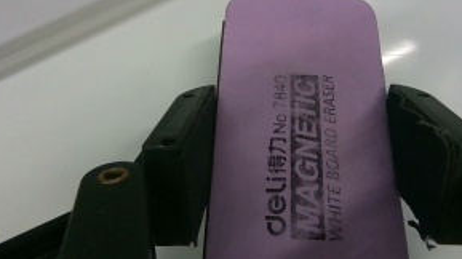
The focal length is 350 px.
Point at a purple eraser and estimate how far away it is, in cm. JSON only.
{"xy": [307, 232], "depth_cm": 7.7}
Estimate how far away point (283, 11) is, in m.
0.10
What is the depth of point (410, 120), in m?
0.08
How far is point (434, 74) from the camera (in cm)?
13.5
